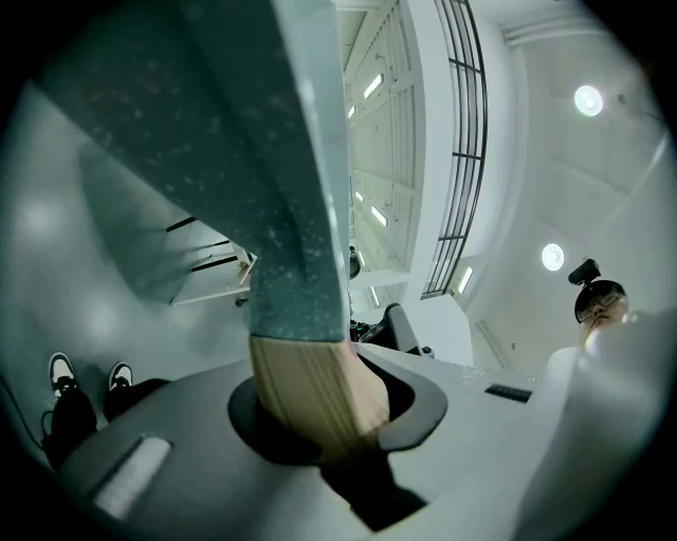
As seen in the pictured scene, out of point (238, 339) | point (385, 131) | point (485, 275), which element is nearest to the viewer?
point (238, 339)

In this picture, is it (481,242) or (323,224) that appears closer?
(323,224)

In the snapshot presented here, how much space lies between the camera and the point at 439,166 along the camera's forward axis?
70.60 inches

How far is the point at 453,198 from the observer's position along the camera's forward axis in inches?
89.45

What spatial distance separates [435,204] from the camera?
213.9cm

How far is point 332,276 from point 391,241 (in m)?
4.08

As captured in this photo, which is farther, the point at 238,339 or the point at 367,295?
the point at 367,295

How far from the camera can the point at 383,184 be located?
3.65m

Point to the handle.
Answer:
[312, 386]

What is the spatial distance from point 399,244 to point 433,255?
0.91 meters

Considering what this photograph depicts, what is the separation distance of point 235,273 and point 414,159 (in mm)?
3159

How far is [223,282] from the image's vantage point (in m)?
0.73

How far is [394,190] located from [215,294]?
3672 mm

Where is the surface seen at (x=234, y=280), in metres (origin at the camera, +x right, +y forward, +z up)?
(-0.521, 0.717, -0.060)

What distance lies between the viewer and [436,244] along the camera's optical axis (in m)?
2.58

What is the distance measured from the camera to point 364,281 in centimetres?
299.3

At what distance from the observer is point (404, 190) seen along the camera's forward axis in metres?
2.84

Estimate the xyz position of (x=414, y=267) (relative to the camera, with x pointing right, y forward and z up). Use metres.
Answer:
(1.429, 2.843, 0.013)
